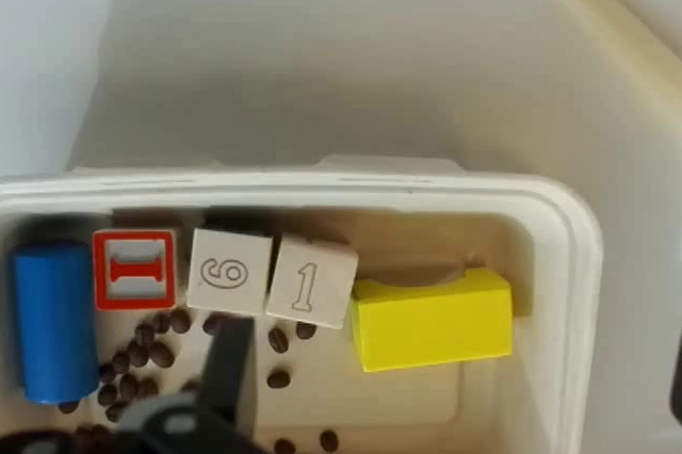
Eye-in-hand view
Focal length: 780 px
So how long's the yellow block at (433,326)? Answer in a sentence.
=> End to end, the yellow block at (433,326) spans about 6.3 cm.
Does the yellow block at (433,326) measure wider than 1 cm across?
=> yes
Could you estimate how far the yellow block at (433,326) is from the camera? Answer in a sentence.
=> Looking through the camera, the yellow block at (433,326) is about 30.2 cm away.
